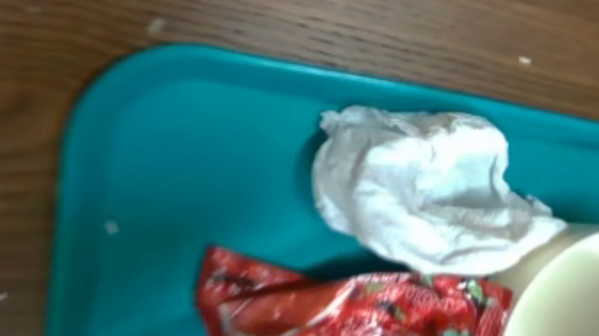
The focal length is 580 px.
[INFO] distance from camera to the spot at (482, 317) (centimeters): 23.6
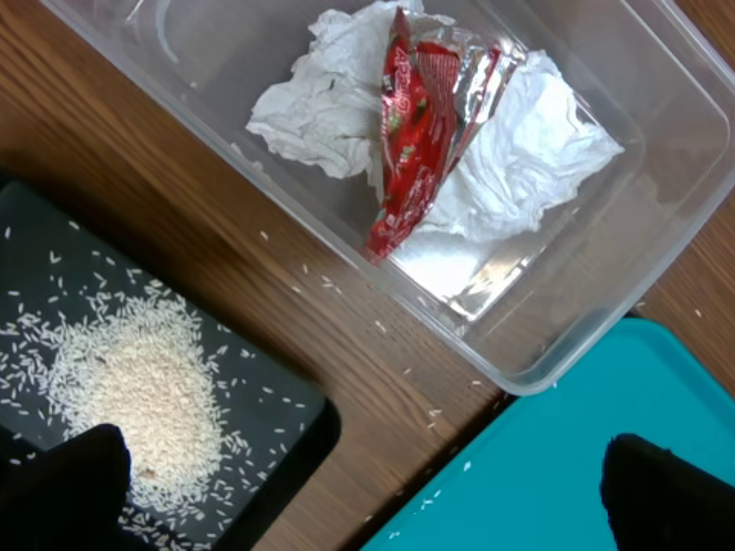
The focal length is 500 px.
[INFO] distance from camera to the spot at (378, 84) (centimeters): 29.6
